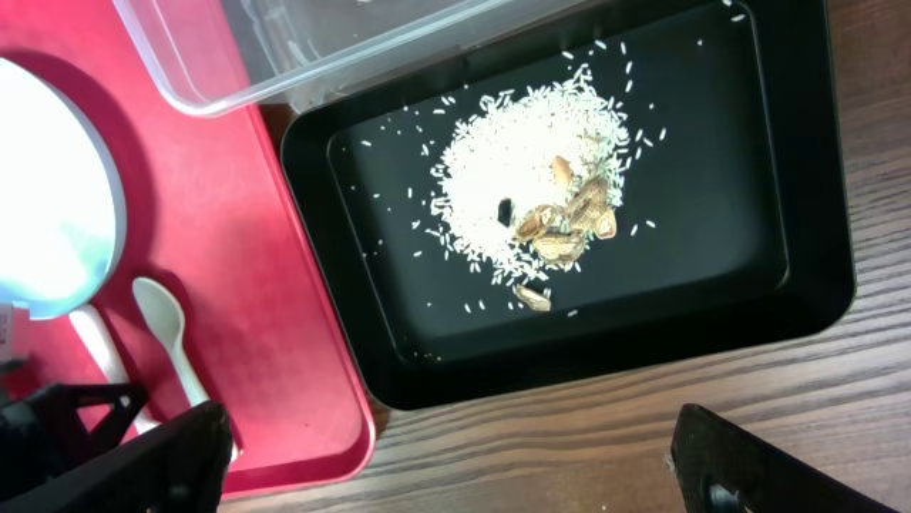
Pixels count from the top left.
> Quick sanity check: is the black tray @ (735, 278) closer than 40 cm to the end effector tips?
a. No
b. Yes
b
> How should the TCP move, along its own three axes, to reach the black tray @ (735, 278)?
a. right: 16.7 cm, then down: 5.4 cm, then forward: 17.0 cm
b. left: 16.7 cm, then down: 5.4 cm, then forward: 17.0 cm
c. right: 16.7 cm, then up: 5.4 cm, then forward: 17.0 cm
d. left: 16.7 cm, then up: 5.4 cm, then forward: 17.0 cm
a
